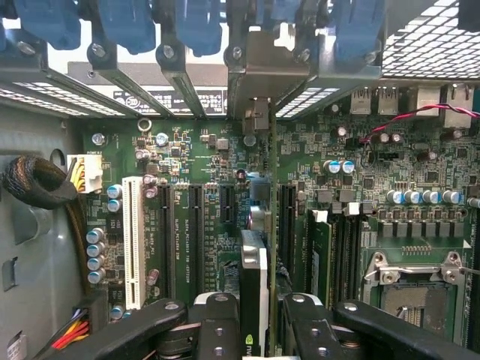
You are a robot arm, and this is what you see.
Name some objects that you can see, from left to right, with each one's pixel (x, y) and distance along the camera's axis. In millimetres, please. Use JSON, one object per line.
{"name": "blue plastic latch", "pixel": [57, 22], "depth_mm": 75}
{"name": "silver capacitor", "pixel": [93, 250], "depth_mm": 193}
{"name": "silver capacitor", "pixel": [93, 263], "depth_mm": 194}
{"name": "silver capacitor", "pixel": [94, 277], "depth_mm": 194}
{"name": "silver capacitor", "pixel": [95, 235], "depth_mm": 193}
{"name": "silver capacitor", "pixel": [115, 191], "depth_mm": 190}
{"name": "blue plastic latch", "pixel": [129, 24], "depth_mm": 75}
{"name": "white PCI slot", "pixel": [133, 200], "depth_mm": 187}
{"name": "silver capacitor", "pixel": [153, 275], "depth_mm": 199}
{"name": "black PCIe slot", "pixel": [166, 244], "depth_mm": 200}
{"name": "black PCIe slot", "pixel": [196, 194], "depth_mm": 196}
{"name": "blue plastic latch", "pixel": [198, 27], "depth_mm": 76}
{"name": "black PCIe slot", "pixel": [227, 202], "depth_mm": 198}
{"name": "black PCIe slot", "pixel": [287, 193], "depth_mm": 195}
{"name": "blue plastic latch", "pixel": [358, 24], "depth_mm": 76}
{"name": "silver capacitor", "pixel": [395, 197], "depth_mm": 200}
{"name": "silver capacitor", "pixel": [410, 196], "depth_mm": 201}
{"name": "silver capacitor", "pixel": [429, 196], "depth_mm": 203}
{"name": "silver capacitor", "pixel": [448, 196], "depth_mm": 203}

